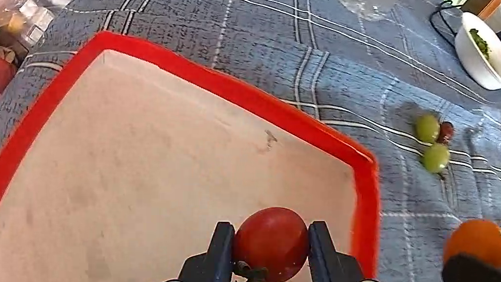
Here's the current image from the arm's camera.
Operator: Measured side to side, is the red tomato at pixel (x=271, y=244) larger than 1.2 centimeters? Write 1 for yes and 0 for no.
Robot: 1
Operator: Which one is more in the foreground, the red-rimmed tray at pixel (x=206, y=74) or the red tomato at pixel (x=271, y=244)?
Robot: the red tomato
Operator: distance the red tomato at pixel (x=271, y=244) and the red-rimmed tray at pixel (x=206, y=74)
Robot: approximately 111 millimeters
